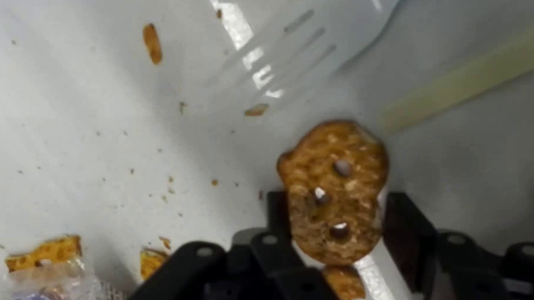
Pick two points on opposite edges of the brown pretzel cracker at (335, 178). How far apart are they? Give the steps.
True size ≈ 5.6 cm
Endpoints: (323, 122), (354, 262)
Size in the image = √((354 - 323)² + (262 - 122)²) = 143 px
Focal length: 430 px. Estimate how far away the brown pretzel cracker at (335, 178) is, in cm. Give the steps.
Distance = focal length × true size / size in the image = 430 × 5.6 / 143 = 16.8 cm
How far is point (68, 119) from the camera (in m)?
0.168
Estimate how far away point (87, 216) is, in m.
0.184
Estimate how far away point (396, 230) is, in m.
0.157
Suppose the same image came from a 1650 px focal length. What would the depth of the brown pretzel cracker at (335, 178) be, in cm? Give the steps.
Distance = focal length × true size / size in the image = 1650 × 5.6 / 143 = 64.6 cm
